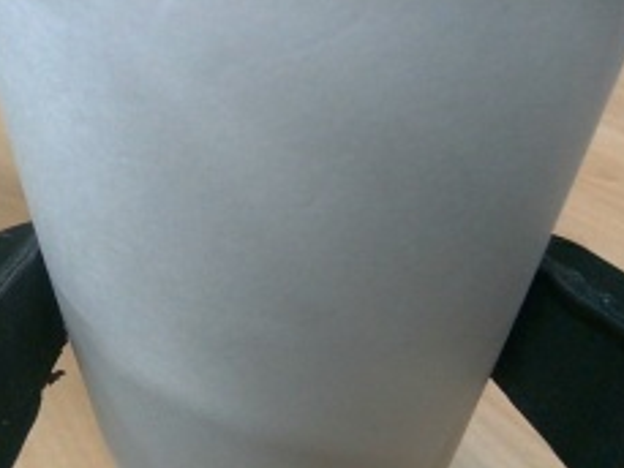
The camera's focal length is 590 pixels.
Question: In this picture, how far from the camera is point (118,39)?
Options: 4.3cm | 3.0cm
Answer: 4.3cm

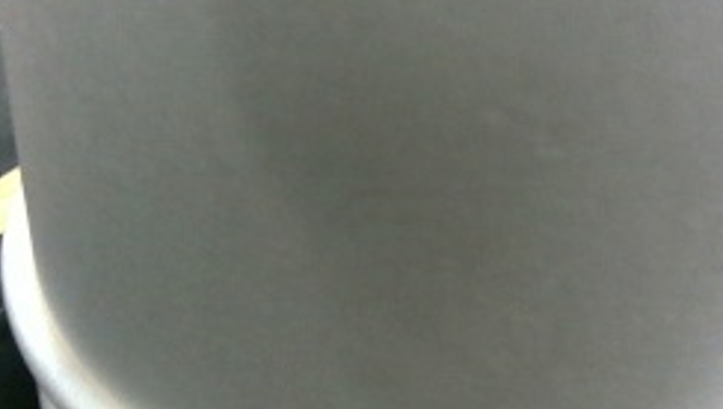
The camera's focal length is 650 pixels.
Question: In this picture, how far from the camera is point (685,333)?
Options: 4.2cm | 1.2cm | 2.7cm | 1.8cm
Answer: 4.2cm

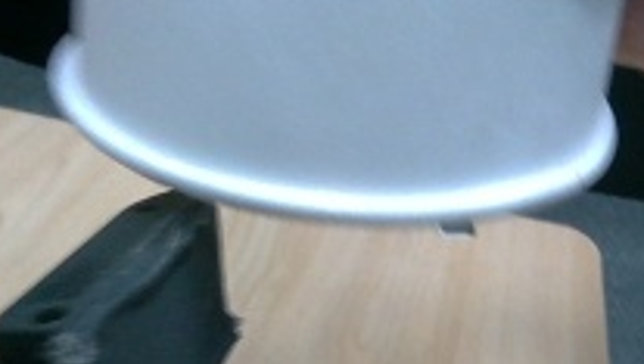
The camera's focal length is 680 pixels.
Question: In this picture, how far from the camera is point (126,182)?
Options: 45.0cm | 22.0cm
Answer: 45.0cm

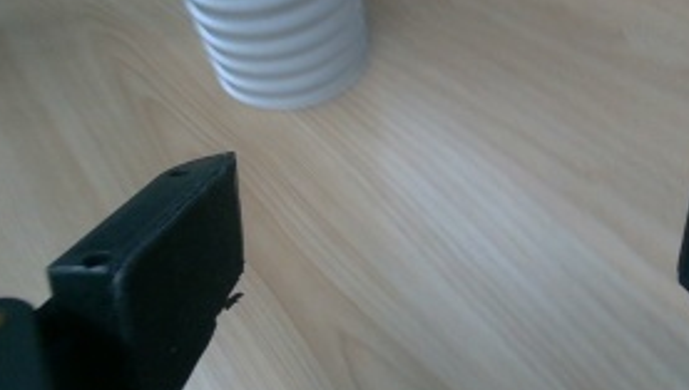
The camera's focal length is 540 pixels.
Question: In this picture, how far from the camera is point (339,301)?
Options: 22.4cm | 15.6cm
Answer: 22.4cm

